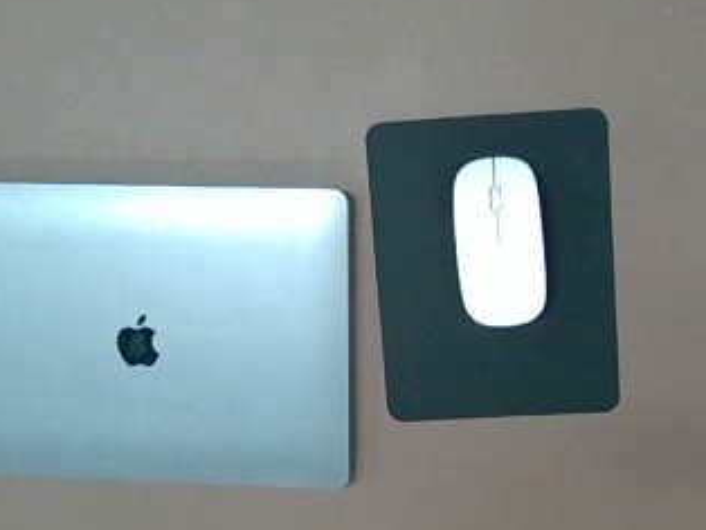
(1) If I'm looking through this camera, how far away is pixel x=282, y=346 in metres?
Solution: Approximately 0.623 m
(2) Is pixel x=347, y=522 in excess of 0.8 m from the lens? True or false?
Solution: False
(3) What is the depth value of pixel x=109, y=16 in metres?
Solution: Approximately 0.638 m
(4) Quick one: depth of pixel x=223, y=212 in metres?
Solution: Approximately 0.624 m
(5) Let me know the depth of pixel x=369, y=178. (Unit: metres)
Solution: Approximately 0.609 m
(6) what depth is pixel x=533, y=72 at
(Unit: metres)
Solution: Approximately 0.581 m
